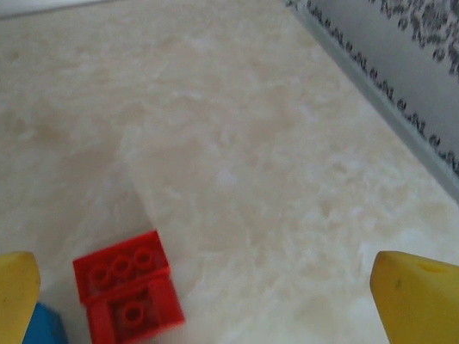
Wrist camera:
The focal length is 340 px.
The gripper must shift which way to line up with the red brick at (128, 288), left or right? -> left
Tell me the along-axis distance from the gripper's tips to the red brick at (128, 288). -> 9.6 centimeters
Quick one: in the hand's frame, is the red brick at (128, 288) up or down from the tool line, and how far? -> 12.0 centimeters down
